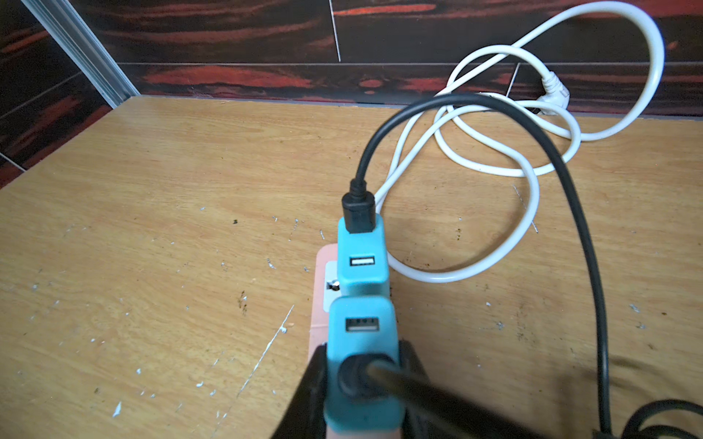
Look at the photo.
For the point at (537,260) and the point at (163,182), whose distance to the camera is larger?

The point at (163,182)

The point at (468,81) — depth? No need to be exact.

0.31 metres

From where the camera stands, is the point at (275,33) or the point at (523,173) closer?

The point at (523,173)

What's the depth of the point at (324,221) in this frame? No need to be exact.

0.23 metres

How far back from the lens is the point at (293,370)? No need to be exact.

0.16 metres

